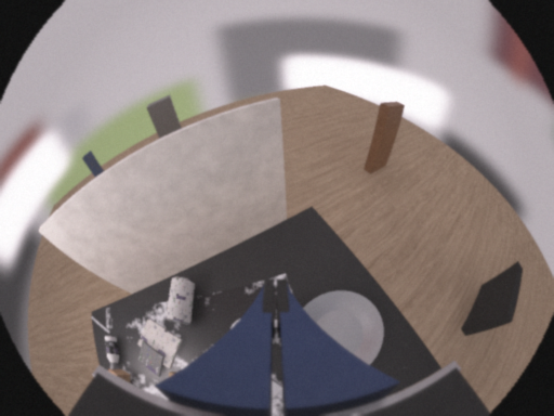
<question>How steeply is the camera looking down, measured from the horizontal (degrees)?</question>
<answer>51°.</answer>
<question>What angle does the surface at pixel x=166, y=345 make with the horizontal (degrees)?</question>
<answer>0°.</answer>
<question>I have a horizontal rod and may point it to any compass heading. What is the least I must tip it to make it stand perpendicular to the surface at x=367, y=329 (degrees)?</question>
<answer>71°.</answer>
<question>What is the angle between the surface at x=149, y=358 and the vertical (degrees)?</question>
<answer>78°.</answer>
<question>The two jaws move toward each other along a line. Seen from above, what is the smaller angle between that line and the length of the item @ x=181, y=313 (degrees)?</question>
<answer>88°.</answer>
